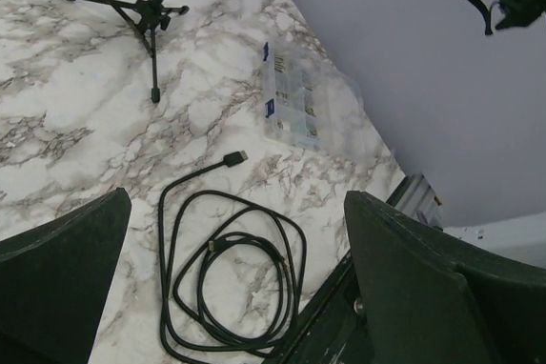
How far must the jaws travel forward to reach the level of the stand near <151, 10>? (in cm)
39.3
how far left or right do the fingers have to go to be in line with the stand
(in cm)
left: 13.4
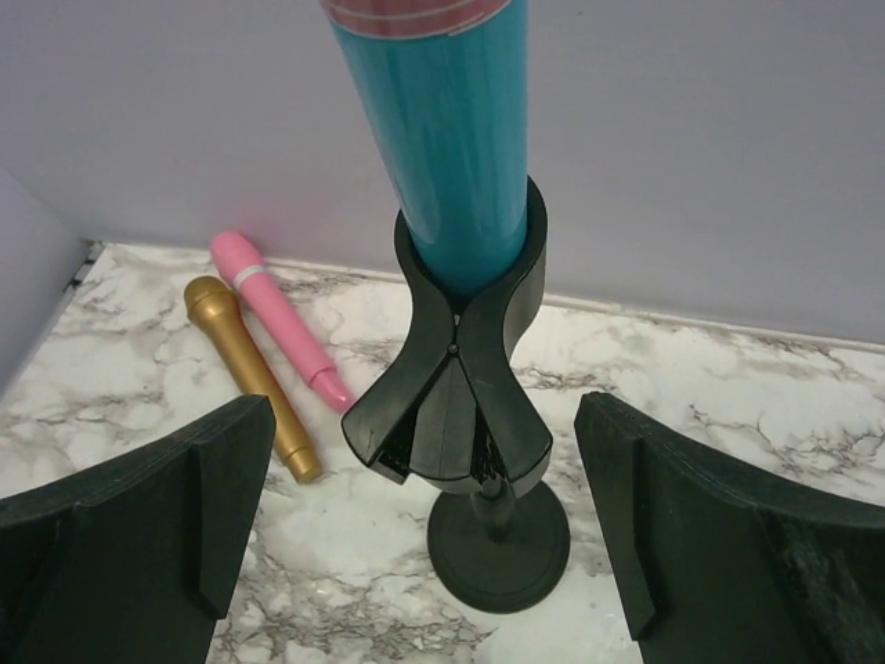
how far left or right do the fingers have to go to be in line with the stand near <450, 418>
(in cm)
right: 0.7
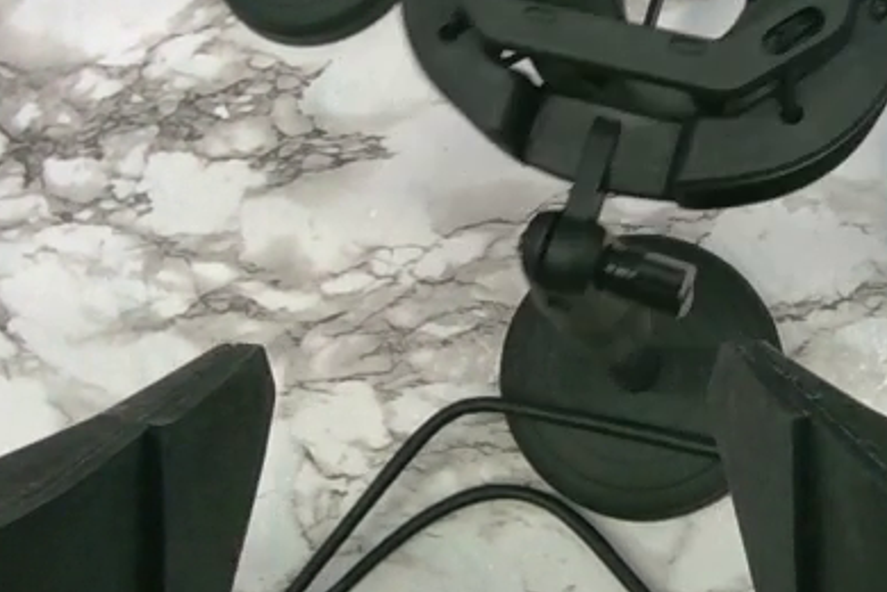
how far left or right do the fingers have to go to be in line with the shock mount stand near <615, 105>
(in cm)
right: 2.5
